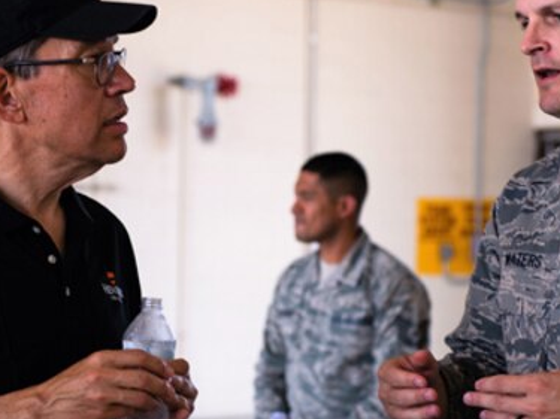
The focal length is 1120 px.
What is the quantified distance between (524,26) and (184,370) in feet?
2.96

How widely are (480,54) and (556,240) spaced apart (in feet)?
22.6

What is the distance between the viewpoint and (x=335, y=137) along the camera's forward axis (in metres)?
8.12

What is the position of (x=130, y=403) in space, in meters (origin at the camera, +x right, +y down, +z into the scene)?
(-0.23, 0.30, 1.73)

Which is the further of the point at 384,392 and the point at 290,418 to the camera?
the point at 290,418

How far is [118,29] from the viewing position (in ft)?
6.39

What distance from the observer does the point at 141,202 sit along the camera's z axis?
742cm

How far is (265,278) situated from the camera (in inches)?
311

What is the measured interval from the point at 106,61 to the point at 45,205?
11.0 inches

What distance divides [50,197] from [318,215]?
2.23m

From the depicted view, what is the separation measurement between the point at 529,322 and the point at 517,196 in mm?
280

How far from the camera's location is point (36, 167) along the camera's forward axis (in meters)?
1.98

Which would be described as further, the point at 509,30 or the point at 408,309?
the point at 509,30

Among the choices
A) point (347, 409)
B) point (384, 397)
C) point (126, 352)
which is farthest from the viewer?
point (347, 409)

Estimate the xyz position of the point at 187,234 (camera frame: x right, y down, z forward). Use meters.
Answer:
(-0.63, 0.17, 7.61)

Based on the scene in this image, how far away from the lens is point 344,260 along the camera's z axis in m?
3.99

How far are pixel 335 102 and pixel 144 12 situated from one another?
20.2 feet

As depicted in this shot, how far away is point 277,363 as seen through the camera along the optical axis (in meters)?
4.10

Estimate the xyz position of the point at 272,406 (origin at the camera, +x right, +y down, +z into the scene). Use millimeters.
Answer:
(-27, 709, 4023)

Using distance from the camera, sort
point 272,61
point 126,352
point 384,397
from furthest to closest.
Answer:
point 272,61
point 384,397
point 126,352

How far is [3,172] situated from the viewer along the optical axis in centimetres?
197

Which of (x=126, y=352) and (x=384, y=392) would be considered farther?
(x=384, y=392)

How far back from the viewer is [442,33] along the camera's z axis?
8607mm
